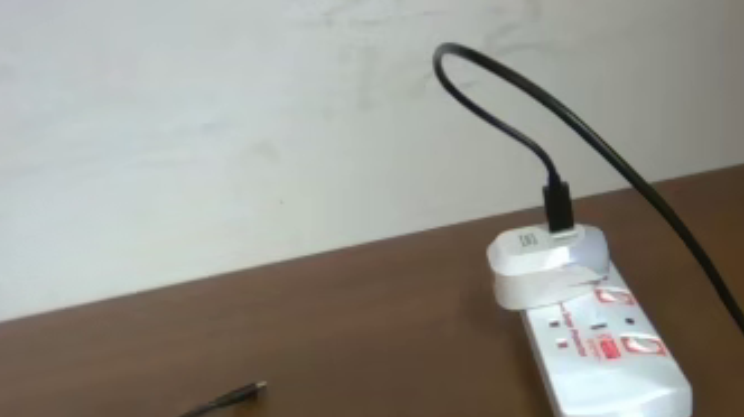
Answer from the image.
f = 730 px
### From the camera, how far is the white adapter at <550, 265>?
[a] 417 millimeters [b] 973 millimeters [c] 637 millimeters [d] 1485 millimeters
a

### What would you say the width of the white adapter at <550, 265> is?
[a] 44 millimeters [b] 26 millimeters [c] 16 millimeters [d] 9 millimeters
a

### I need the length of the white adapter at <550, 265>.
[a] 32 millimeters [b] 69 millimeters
b

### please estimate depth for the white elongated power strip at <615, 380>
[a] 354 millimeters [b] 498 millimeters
a

